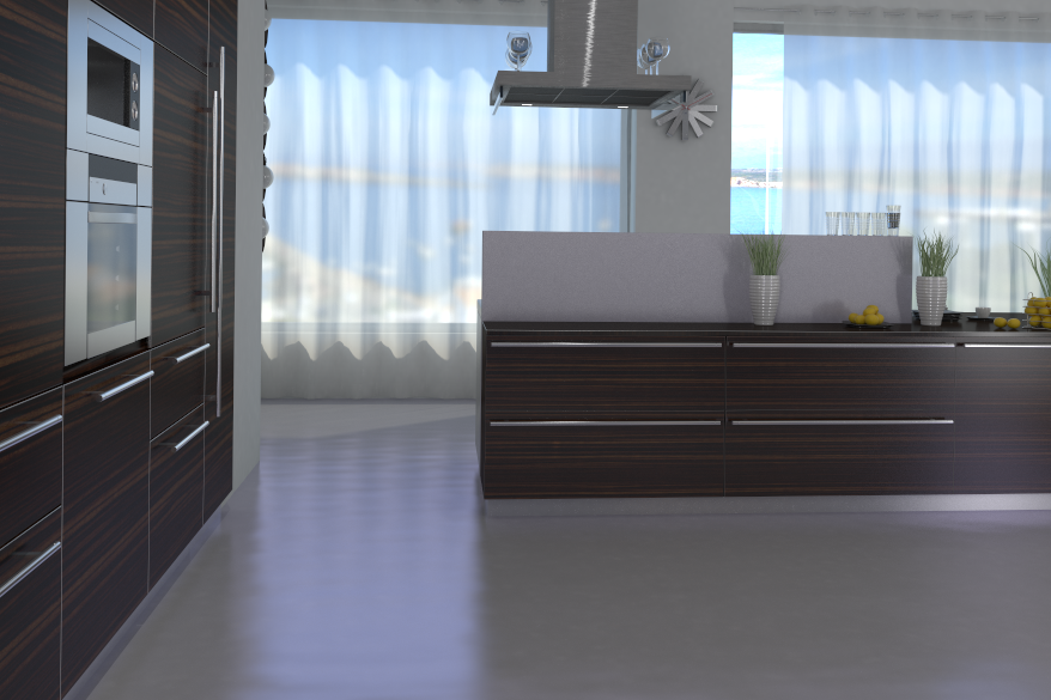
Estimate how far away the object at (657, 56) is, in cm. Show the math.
Endpoints: (655, 40), (655, 75)
True span: about 18.1 cm
Span in pixels = 75 - 40 = 35 px
Focal length: about 1060 px
Depth = focal length * true span / span in pixels = 1060 * 18.1 / 35 = 548.2 cm
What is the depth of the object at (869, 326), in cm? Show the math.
Endpoints: (841, 324), (892, 326)
True span: about 25.2 cm
Span in pixels = sqrt((892 - 841)^2 + (326 - 324)^2) = 51 px
Depth = focal length * true span / span in pixels = 1060 * 25.2 / 51 = 523.8 cm
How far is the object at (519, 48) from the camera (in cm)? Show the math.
Endpoints: (519, 32), (518, 70)
True span: about 19.8 cm
Span in pixels = sqrt((519 - 518)^2 + (70 - 32)^2) = 38 px
Depth = focal length * true span / span in pixels = 1060 * 19.8 / 38 = 552.3 cm
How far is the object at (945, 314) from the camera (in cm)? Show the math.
Endpoints: (911, 313), (963, 313)
True span: about 27.6 cm
Span in pixels = 963 - 911 = 52 px
Depth = focal length * true span / span in pixels = 1060 * 27.6 / 52 = 562.6 cm
